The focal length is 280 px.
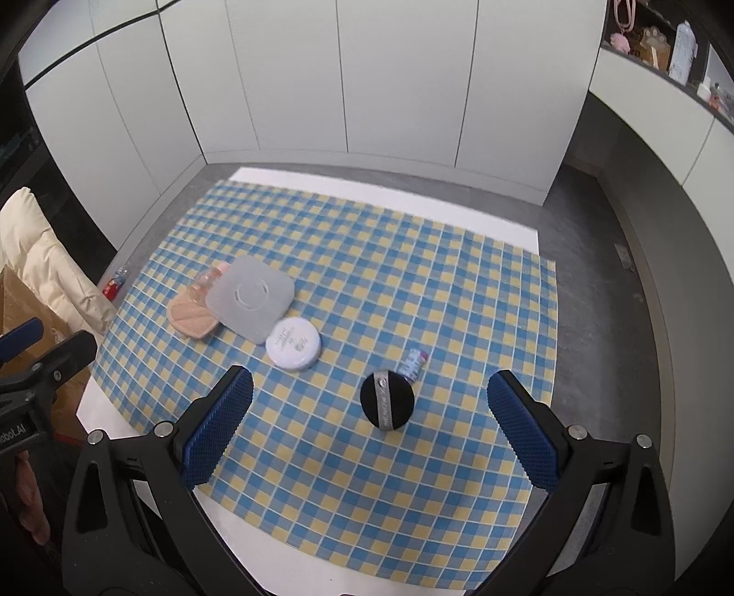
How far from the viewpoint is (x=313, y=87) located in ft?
2.954

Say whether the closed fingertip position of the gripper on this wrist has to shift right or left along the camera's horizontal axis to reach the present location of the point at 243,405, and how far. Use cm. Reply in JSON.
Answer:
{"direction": "left", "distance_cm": 4.9}

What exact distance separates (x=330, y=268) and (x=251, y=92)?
1141mm

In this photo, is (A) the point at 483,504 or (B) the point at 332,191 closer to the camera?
(A) the point at 483,504

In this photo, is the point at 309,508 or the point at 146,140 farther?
the point at 146,140

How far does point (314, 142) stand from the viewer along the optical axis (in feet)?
3.738

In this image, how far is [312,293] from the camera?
0.322m

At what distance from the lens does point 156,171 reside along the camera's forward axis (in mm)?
1021

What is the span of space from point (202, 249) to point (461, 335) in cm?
37.4

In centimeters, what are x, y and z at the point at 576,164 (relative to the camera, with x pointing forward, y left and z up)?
(127.8, -130.0, 77.9)

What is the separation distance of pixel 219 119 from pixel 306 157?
524 mm

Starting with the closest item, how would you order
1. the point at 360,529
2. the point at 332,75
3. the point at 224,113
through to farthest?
the point at 360,529, the point at 332,75, the point at 224,113

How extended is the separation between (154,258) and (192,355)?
21.0cm

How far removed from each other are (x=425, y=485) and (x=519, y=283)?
258 millimetres

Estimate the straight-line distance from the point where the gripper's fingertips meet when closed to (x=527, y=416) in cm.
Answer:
7.5

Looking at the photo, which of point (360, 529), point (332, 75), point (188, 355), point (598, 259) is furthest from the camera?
point (598, 259)

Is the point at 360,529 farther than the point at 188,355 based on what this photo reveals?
No

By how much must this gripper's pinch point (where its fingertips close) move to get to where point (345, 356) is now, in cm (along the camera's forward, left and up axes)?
(15.1, 2.4, -3.2)

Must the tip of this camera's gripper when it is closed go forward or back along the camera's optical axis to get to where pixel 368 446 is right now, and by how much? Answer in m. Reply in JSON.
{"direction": "forward", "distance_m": 0.101}

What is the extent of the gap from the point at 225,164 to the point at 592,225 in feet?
6.394

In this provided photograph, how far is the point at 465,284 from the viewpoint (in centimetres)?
32.3

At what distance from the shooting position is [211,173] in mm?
1288

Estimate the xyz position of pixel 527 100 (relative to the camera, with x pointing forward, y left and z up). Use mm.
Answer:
(717, -565, 670)

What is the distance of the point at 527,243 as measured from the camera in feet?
1.173

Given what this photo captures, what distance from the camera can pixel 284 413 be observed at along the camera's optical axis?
24.8 cm

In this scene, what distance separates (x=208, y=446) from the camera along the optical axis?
2.61 inches

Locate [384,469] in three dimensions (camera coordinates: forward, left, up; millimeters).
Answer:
(218, -15, -163)
